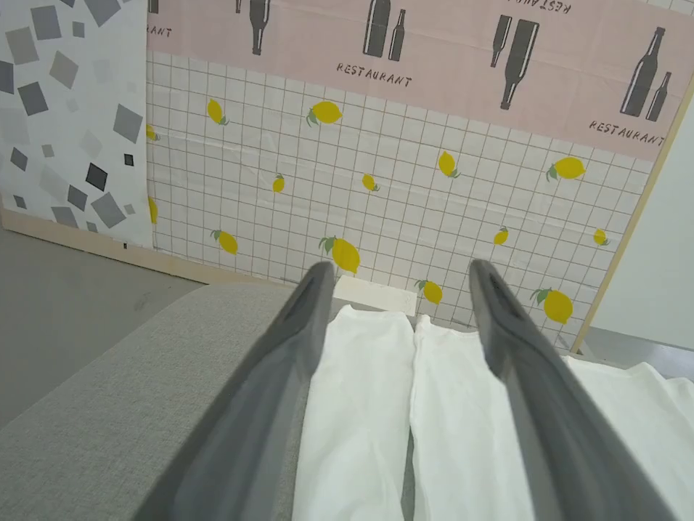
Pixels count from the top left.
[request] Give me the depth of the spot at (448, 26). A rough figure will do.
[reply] 29 inches
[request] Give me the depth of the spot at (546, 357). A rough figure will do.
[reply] 3 inches
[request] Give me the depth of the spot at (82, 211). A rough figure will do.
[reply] 45 inches
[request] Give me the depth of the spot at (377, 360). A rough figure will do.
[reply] 15 inches
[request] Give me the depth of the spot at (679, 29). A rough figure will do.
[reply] 25 inches
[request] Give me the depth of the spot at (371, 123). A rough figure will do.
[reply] 33 inches
